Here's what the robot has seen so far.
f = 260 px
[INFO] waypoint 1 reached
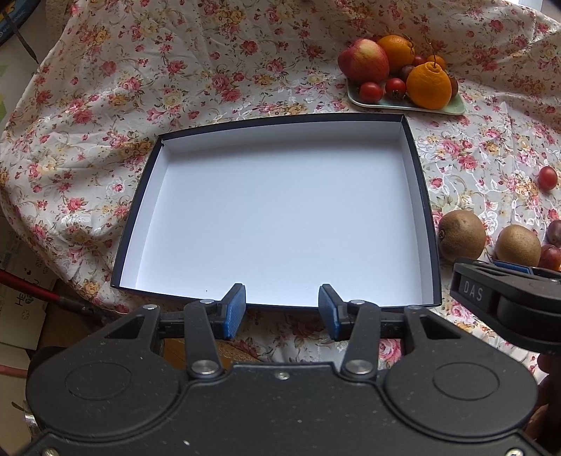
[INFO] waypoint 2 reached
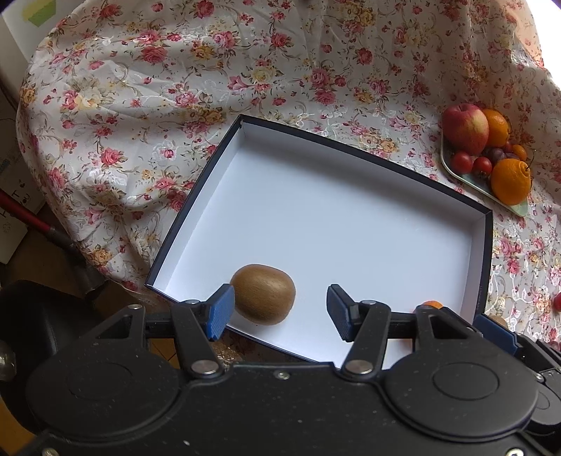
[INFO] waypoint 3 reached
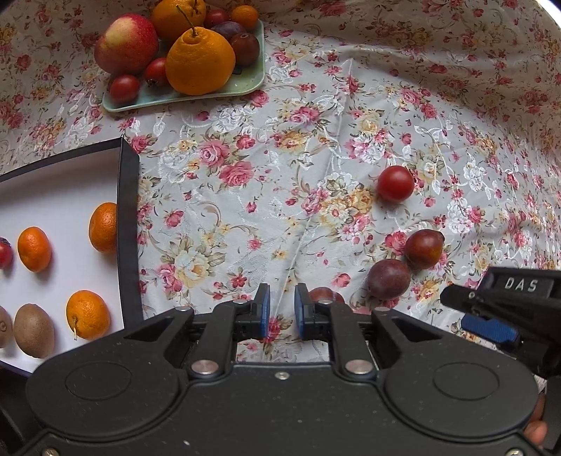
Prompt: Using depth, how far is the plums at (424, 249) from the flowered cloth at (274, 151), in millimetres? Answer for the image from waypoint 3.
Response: 156 mm

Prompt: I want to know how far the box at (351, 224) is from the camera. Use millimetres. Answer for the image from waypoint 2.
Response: 267 mm

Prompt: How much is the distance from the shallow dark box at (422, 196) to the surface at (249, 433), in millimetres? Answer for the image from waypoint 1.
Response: 236 mm

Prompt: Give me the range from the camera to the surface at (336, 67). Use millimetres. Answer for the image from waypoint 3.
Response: 251 mm

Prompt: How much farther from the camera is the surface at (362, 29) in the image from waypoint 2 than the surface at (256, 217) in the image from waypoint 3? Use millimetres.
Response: 51 mm

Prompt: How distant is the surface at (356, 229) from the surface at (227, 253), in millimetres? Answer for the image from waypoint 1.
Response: 132 mm

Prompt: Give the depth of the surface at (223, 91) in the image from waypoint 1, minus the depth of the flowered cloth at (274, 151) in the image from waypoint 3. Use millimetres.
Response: 141 mm

